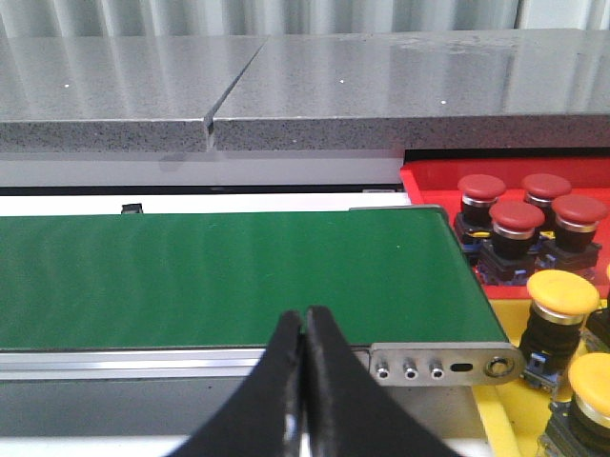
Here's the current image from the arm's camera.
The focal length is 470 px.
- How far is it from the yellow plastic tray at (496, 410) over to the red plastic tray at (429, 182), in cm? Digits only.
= 33
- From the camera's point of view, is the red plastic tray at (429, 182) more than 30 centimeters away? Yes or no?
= yes
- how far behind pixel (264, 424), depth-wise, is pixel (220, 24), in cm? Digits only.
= 102
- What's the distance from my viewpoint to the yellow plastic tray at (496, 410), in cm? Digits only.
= 26
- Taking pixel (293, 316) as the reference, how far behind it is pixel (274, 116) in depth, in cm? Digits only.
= 41
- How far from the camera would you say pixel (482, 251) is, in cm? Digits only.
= 38
